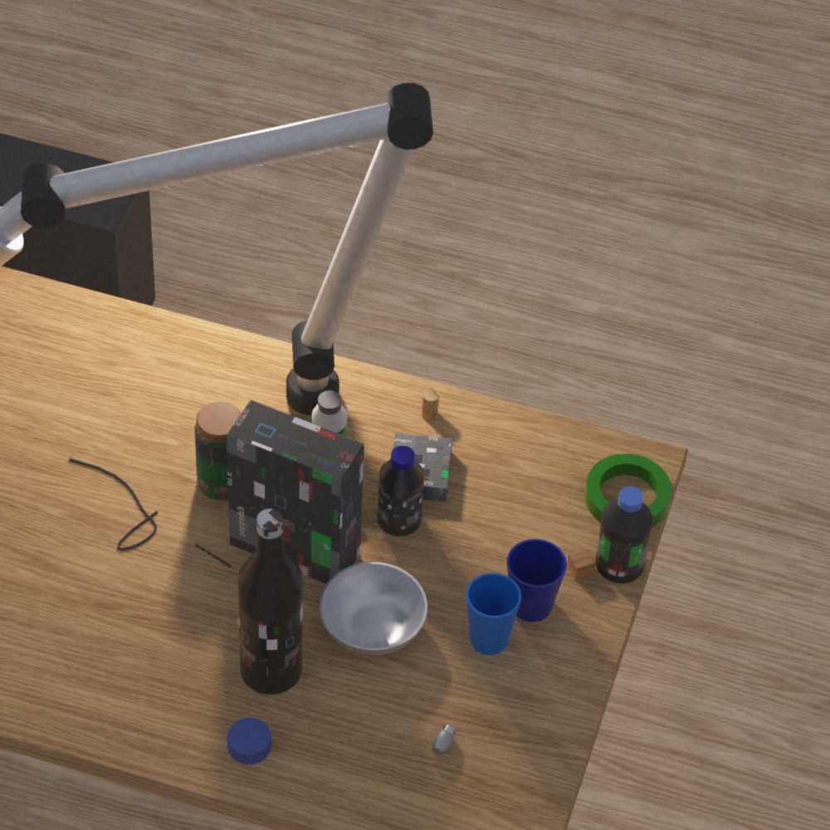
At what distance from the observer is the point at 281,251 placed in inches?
186.81

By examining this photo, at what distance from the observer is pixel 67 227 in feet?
14.246

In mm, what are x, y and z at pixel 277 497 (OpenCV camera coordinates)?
(-168, 101, 3199)

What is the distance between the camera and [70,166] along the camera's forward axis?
440.3cm

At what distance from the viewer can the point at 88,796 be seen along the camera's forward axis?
4004 mm

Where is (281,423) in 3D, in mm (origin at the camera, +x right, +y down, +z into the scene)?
(-161, 11, 3165)

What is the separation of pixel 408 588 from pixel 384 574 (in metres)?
0.036

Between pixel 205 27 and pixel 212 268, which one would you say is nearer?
pixel 212 268

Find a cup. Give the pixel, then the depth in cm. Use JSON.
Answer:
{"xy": [536, 576], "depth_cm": 327.6}

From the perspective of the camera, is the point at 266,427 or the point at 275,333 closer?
the point at 266,427

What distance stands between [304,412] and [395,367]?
3.714ft

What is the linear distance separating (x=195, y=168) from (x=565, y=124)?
1.946m

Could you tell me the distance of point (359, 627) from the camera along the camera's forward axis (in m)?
3.243

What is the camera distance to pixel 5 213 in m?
3.201

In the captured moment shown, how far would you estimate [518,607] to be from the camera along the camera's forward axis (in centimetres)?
316.5

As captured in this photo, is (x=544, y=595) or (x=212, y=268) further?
(x=212, y=268)

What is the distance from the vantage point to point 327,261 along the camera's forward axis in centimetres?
473.5

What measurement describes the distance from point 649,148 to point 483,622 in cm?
197.2
